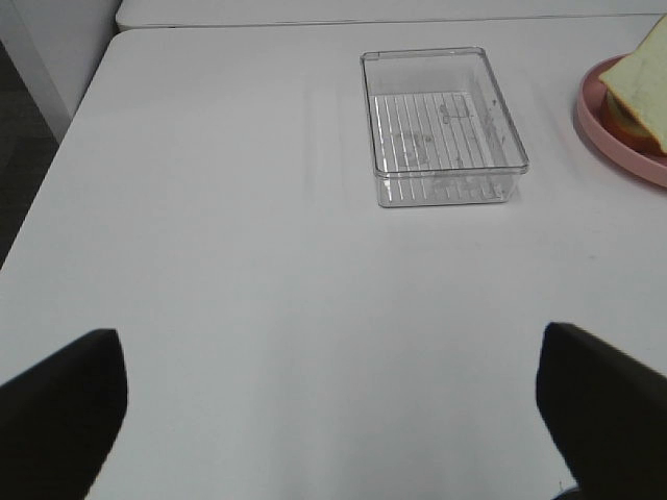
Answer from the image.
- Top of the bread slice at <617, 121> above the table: 1.1 inches.
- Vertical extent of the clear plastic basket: 1.8 inches.
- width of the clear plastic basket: 5.7 inches.
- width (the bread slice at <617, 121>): 1.0 inches.
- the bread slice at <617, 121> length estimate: 2.8 inches.
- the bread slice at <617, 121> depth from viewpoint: 20.3 inches.
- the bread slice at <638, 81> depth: 20.0 inches.
